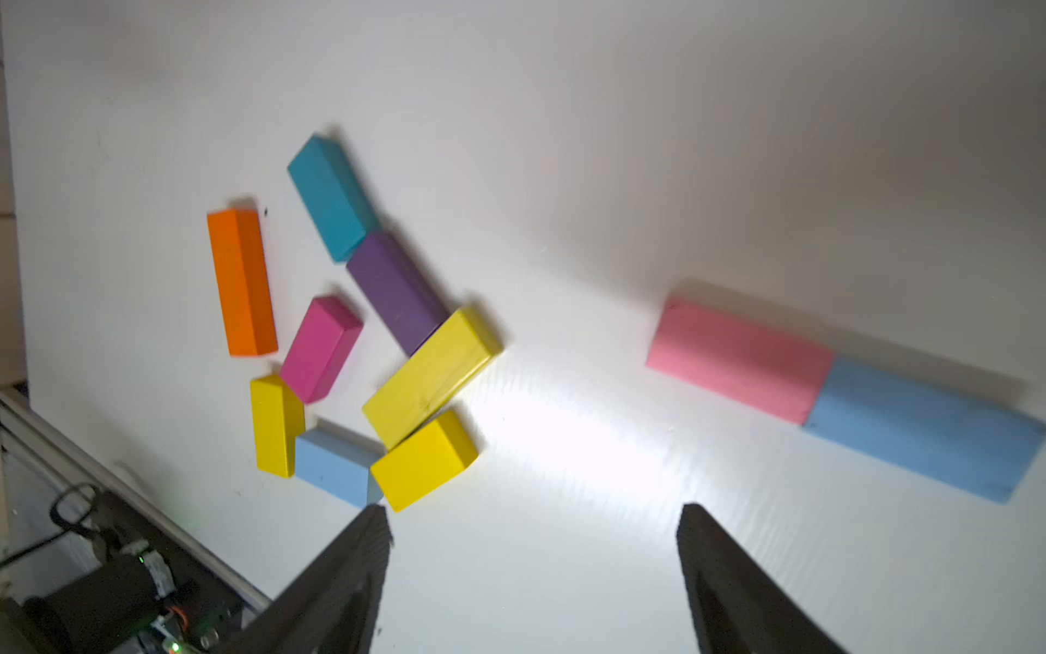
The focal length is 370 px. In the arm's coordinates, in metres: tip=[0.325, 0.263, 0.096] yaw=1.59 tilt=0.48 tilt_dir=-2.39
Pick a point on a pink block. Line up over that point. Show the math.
Pink block: pixel (736, 358)
Where the gripper would land: (584, 417)
Error right in the picture ~ 0.060 m
Error up in the picture ~ 0.034 m
Picture right, in the arm's axes = (cos(yaw), sin(yaw)) = (cos(1.59), sin(1.59)) = (-0.019, 1.000)
Picture up, in the arm's axes = (-sin(yaw), cos(yaw)) = (-1.000, -0.019)
Move = error right * picture right + error up * picture up = 0.060 * (-0.019, 1.000) + 0.034 * (-1.000, -0.019) = (-0.035, 0.059) m
New position = tip + move = (0.325, 0.263) + (-0.035, 0.059) = (0.290, 0.322) m
Length of the move = sqrt((-0.035)**2 + 0.059**2) = 0.069 m
Lined up already (within 0.02 m)? 0.069 >= 0.02, so no
